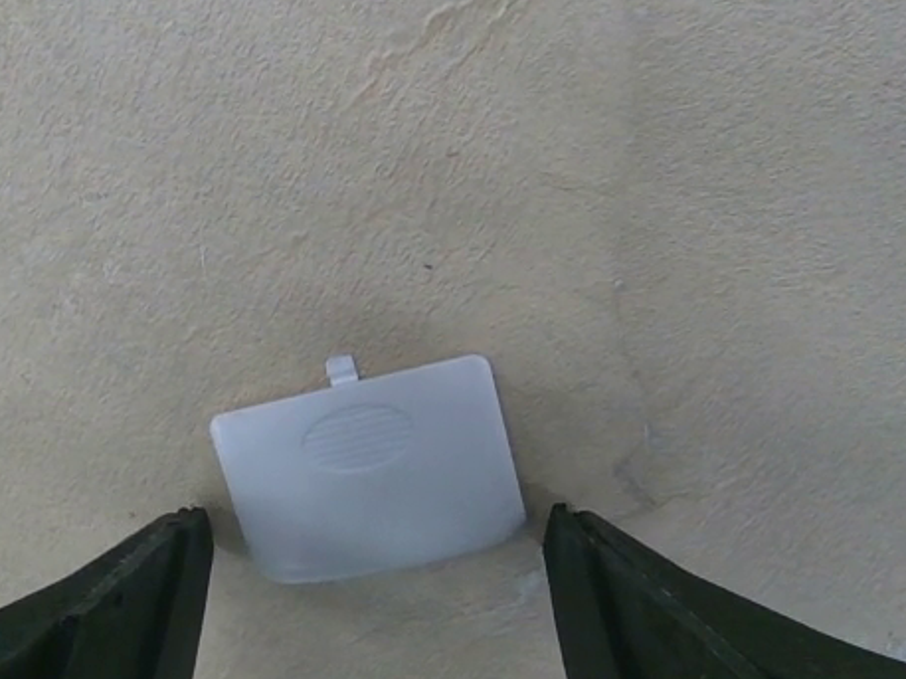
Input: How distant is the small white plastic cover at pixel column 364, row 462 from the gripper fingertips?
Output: 0.008 m
